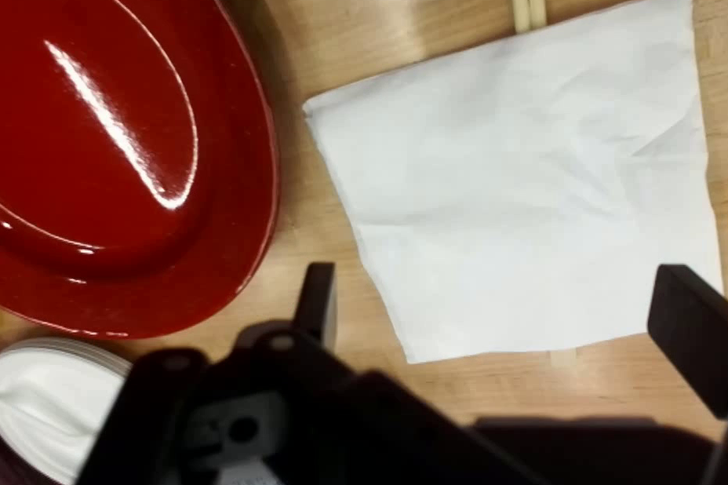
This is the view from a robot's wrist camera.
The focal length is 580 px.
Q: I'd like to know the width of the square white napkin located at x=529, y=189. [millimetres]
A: about 168 millimetres
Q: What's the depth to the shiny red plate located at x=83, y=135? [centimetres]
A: about 31.5 centimetres
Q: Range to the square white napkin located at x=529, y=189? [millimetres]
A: about 268 millimetres
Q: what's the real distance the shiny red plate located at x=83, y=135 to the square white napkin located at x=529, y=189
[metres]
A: about 0.239 metres
